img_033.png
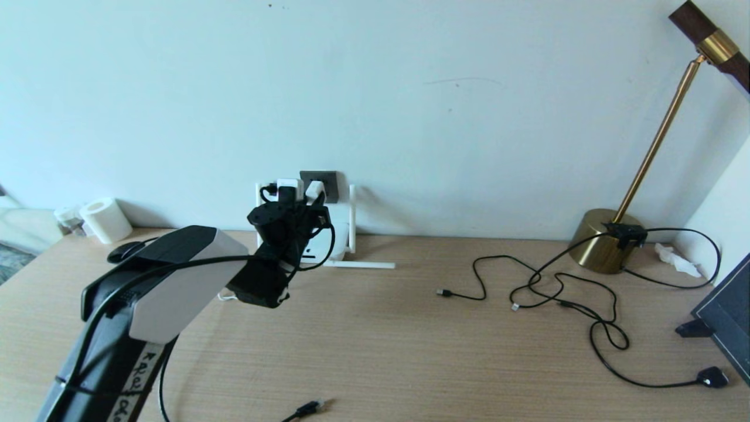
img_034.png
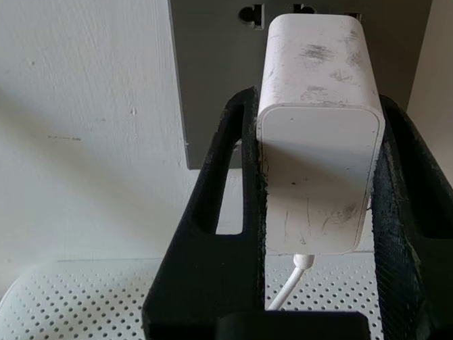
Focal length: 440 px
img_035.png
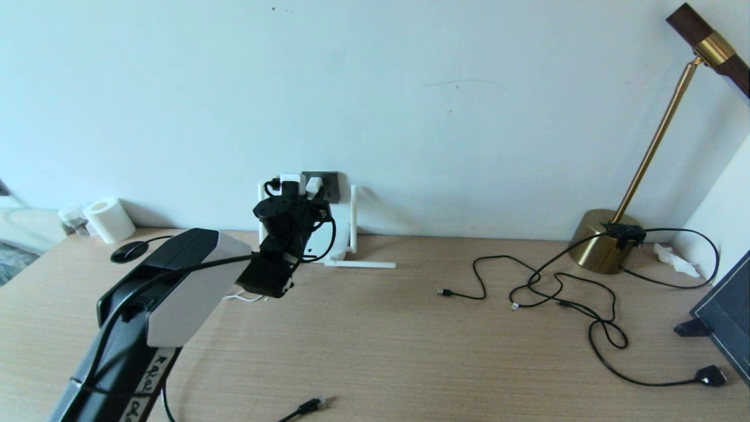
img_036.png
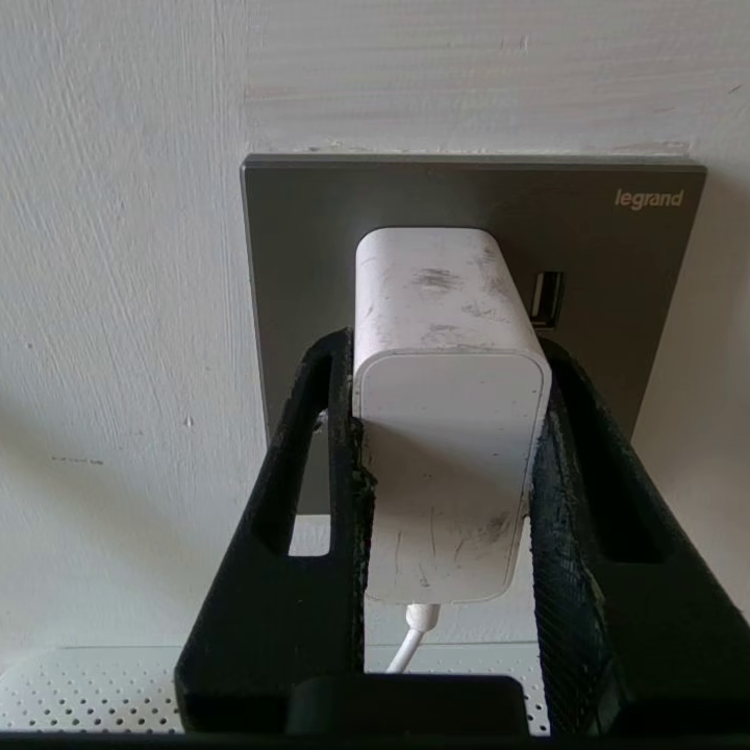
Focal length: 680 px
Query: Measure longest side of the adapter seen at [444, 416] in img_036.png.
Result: 7.0 cm
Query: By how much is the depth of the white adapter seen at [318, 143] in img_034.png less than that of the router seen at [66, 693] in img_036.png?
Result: 9.0 cm
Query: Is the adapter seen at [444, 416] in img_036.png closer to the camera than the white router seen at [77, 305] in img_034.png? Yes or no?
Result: yes
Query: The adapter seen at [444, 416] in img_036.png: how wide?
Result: 2.9 cm
